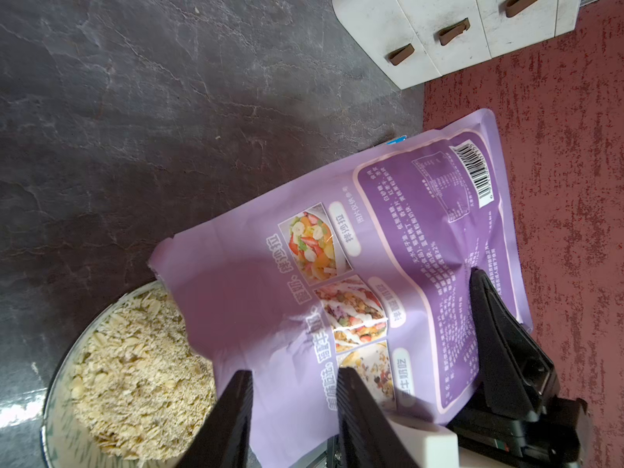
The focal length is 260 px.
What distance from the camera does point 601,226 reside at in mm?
527

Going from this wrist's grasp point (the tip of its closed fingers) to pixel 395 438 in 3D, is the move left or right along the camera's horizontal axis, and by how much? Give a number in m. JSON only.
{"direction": "right", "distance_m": 0.026}

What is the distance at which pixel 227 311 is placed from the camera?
12.7 cm

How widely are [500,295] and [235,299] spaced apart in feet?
0.611

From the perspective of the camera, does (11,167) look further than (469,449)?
No

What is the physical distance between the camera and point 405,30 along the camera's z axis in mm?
396

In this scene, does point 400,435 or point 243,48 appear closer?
point 400,435

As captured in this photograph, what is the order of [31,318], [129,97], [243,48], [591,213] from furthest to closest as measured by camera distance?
[591,213], [243,48], [129,97], [31,318]

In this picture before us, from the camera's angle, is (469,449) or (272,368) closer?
(272,368)

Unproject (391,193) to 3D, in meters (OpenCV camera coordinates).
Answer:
(0.045, -0.022, 0.156)

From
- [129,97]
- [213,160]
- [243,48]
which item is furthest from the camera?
[243,48]

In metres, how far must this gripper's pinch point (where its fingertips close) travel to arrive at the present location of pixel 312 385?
0.041

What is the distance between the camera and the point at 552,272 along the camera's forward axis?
0.562 m

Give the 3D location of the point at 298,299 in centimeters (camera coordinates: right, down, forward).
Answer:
(-0.7, 3.0, 13.0)

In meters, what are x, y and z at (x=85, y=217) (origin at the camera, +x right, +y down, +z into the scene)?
(-0.145, -0.010, 0.159)

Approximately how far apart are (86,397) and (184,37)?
24.4 centimetres

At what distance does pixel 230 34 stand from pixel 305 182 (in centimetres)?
18.4

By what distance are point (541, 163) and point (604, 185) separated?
0.329ft

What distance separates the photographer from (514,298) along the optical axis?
0.207 m

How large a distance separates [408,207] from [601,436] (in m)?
0.675

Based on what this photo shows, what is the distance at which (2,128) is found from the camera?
0.130 m

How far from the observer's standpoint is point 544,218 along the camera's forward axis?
1.890 ft

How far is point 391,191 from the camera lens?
6.15 inches

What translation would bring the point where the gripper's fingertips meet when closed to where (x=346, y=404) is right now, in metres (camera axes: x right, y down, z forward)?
(0.017, -0.001, -0.014)

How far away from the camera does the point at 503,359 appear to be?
6.51 inches

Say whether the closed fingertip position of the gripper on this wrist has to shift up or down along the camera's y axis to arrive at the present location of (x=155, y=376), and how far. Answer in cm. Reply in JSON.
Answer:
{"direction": "down", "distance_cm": 2.8}

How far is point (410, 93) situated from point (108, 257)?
2.120ft
